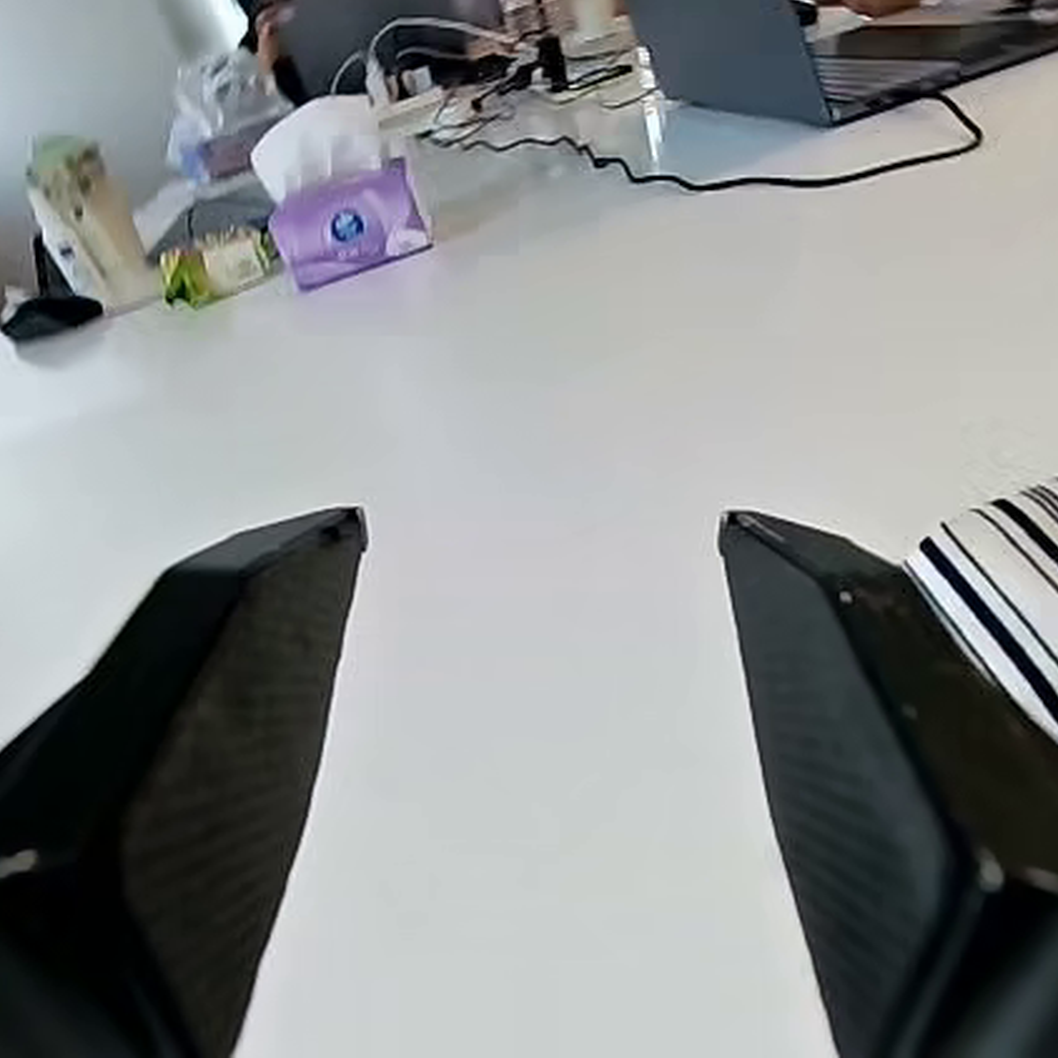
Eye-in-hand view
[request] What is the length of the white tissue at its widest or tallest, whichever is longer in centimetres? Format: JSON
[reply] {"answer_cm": 10.6}
